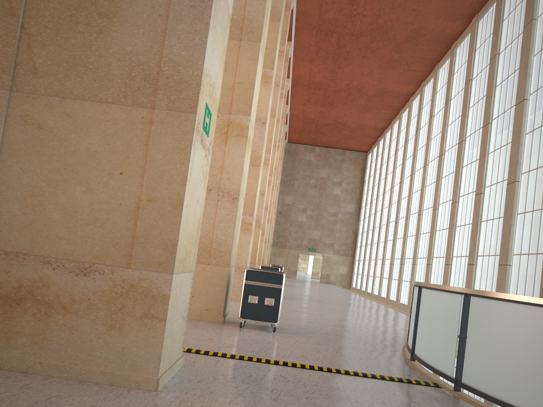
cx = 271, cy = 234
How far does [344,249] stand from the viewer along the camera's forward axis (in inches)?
2350

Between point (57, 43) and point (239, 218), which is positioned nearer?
point (57, 43)

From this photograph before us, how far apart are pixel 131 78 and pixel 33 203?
6.71ft

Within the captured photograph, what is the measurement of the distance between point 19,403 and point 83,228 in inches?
85.4

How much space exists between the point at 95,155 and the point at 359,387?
17.1 feet

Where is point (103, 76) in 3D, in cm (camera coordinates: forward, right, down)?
(610, -218, -206)

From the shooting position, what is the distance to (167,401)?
547 cm

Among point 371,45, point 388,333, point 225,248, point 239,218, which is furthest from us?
point 371,45

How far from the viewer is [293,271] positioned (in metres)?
59.6

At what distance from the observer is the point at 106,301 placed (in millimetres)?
5885

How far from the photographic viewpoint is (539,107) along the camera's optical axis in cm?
1870

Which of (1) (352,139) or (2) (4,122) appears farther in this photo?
(1) (352,139)

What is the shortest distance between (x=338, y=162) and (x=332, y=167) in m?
0.98

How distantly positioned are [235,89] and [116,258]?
810cm

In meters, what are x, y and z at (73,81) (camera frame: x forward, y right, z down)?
(6.10, -2.57, -1.99)

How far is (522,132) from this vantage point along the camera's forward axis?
19.6 meters

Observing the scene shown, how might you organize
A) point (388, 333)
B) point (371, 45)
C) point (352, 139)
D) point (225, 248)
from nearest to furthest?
1. point (225, 248)
2. point (388, 333)
3. point (371, 45)
4. point (352, 139)

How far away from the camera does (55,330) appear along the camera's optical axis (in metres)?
5.87

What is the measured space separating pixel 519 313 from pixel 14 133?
738cm

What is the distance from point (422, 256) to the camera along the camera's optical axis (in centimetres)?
3150

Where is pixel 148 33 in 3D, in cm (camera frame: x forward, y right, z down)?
(612, -160, -263)

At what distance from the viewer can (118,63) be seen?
6.10 meters

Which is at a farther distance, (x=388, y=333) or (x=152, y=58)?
(x=388, y=333)
